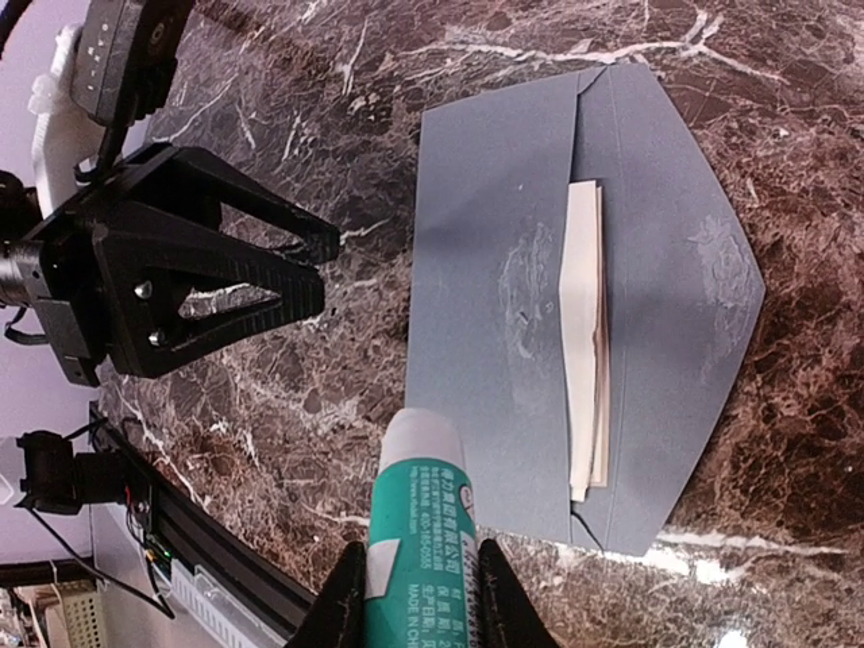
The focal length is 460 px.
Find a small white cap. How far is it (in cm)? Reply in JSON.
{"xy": [419, 432], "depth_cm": 10.9}
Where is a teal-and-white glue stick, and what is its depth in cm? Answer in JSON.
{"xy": [421, 560], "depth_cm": 7.5}
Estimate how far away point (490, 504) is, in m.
0.201
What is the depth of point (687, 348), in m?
0.159
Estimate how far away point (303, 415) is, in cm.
28.6
